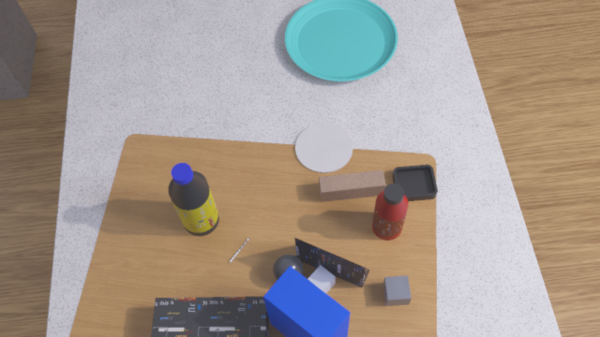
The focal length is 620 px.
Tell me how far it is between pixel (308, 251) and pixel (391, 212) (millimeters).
139 mm
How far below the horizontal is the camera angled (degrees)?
60 degrees
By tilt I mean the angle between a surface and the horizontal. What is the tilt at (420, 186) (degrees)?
0 degrees
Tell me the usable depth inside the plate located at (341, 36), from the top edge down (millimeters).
16 mm
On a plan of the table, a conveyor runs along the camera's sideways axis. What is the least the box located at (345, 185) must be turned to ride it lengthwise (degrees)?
6 degrees
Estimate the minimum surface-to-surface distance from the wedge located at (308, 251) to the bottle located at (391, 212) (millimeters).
58 mm
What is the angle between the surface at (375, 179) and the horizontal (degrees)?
0 degrees
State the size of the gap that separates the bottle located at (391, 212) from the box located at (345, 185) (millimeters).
33 mm
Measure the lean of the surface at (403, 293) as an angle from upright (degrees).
89 degrees
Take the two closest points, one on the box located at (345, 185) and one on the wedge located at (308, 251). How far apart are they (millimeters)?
78 mm
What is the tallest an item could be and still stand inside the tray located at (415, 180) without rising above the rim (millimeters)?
11 mm
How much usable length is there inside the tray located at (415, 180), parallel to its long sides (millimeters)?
60 mm
